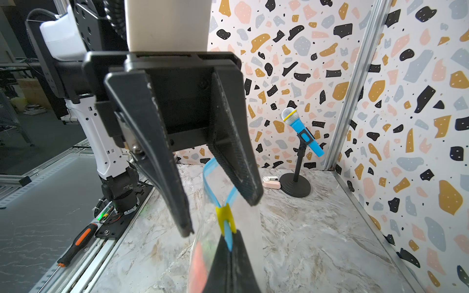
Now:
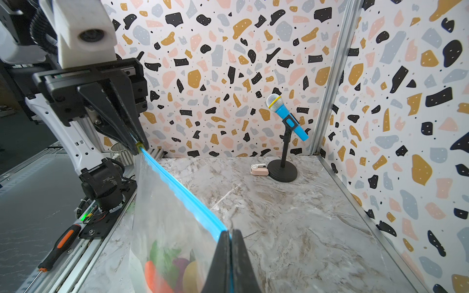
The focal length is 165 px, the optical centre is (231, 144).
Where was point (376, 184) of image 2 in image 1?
[397, 208]
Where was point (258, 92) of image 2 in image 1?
[273, 104]
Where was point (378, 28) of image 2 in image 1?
[403, 45]
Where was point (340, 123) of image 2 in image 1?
[358, 139]
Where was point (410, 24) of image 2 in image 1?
[438, 43]
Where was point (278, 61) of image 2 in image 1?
[295, 74]
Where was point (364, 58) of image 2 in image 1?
[386, 75]
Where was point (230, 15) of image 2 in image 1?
[249, 30]
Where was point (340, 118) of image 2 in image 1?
[358, 134]
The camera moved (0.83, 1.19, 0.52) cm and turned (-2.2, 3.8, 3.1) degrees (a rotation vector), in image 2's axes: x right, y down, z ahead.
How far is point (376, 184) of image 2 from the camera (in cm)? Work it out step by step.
Same point in image 1: (397, 208)
Lens distortion: small
Corrected for the turn = (397, 208) rotated by (2.2, -3.8, -3.1) degrees = (377, 189)
Shift in y = 189 - 184 = 5 px, too small to triangulate
Depth by eye ≈ 47.9 cm
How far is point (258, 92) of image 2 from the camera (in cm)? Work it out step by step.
Same point in image 1: (273, 104)
Lens distortion: small
Corrected for the turn = (273, 104) rotated by (2.2, -3.8, -3.1) degrees = (260, 96)
Shift in y = 96 - 92 = 4 px, too small to triangulate
Depth by eye ≈ 67.5 cm
